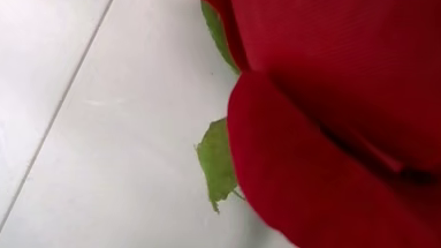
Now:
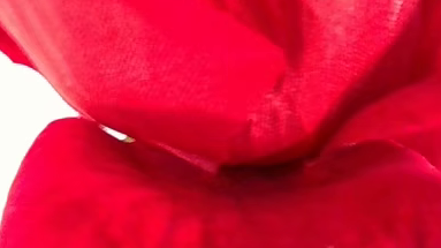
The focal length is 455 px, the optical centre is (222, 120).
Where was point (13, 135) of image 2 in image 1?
out of view
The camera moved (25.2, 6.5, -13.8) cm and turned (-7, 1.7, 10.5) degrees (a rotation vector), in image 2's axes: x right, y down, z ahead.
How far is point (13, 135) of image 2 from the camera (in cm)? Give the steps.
Same point in image 1: out of view, so can't triangulate
Estimated depth ≈ 26.9 cm
